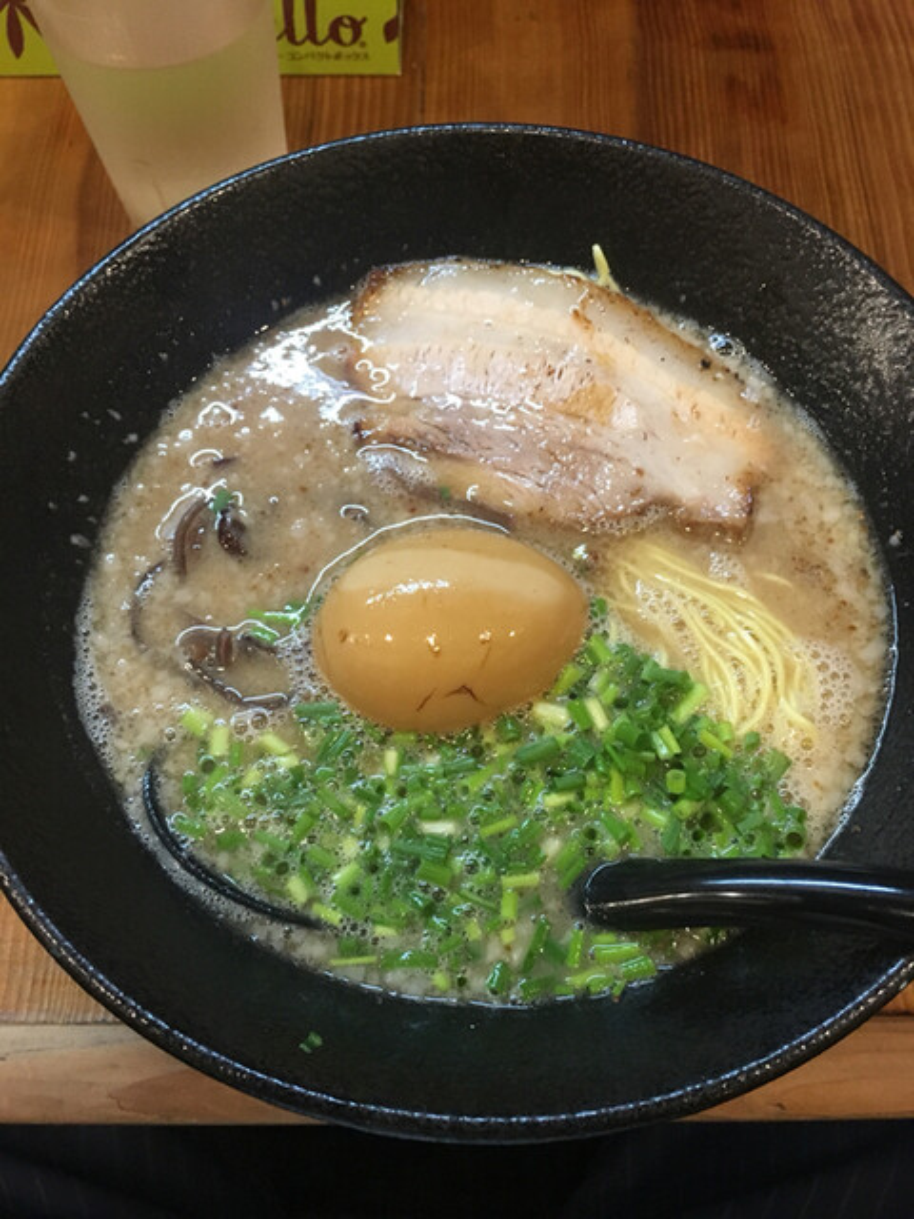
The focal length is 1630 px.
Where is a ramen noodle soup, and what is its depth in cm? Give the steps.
Position in the image: (476, 625)
Endpoints: (82, 688), (876, 562)
Size in the image = √((876 - 82)² + (688 - 562)²) = 804 px
Real size ≈ 15.6 cm
Depth = focal length × real size / size in the image = 1630 × 15.6 / 804 = 31.6 cm
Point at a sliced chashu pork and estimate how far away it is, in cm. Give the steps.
Position in the image: (547, 397)
Endpoints: (357, 332), (760, 469)
Size in the image = √((760 - 357)² + (469 - 332)²) = 426 px
Real size ≈ 8.9 cm
Depth = focal length × real size / size in the image = 1630 × 8.9 / 426 = 34.1 cm
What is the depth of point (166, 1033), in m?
0.265
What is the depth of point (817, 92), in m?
0.410
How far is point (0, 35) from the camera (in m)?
0.391
